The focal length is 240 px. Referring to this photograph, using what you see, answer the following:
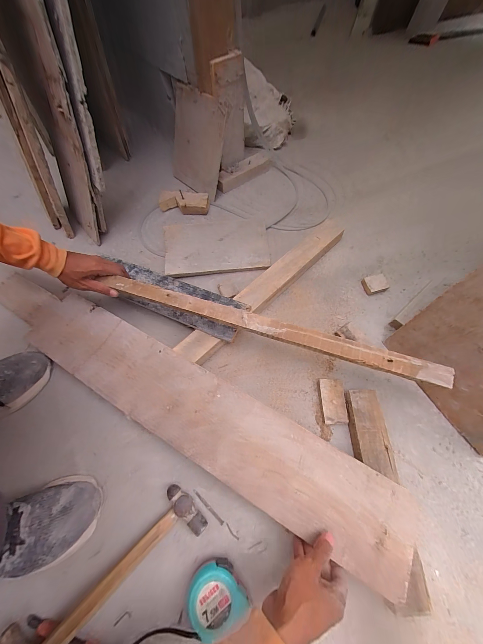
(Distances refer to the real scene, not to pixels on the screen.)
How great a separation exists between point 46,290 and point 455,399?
96.1cm

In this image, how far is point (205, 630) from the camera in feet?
1.10

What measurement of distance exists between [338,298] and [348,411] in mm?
274

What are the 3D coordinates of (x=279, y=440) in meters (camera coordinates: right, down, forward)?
(0.067, 0.210, 0.432)

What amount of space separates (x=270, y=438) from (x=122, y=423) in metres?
0.30

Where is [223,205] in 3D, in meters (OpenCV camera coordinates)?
(-0.059, -0.369, 0.773)

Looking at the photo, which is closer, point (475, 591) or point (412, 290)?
point (475, 591)

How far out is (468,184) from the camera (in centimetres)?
76.4

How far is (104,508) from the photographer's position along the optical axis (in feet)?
1.39

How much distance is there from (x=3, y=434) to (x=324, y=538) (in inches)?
24.20

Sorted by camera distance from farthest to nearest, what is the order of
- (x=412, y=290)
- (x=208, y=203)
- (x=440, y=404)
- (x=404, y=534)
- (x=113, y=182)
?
(x=113, y=182), (x=208, y=203), (x=412, y=290), (x=440, y=404), (x=404, y=534)

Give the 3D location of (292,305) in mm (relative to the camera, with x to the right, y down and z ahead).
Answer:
(127, -40, 602)

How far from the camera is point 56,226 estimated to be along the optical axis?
0.77 m

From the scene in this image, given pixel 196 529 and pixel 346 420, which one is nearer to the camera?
pixel 196 529

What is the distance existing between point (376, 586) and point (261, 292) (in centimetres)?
52.7

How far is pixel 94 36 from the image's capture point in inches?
27.42

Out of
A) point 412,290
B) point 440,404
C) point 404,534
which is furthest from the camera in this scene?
point 412,290

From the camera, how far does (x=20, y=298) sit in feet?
2.03

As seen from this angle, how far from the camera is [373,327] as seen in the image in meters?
0.57

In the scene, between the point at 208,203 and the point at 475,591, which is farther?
the point at 208,203

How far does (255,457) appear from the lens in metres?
0.42

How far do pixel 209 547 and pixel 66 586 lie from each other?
0.751 ft

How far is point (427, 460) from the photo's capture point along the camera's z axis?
0.46 metres
